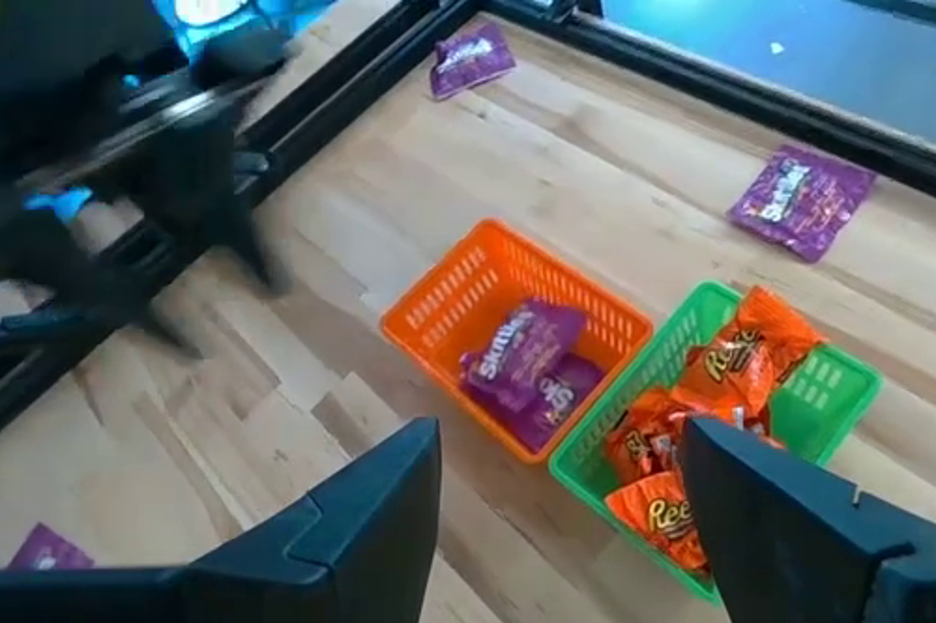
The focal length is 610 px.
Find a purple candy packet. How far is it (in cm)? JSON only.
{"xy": [526, 348], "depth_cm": 40.7}
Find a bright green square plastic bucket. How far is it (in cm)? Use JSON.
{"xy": [822, 401], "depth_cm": 36.2}
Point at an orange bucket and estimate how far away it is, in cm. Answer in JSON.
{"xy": [442, 320], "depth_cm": 44.8}
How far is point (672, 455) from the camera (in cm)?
33.6
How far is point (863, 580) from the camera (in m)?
0.060
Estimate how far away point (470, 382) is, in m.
0.420
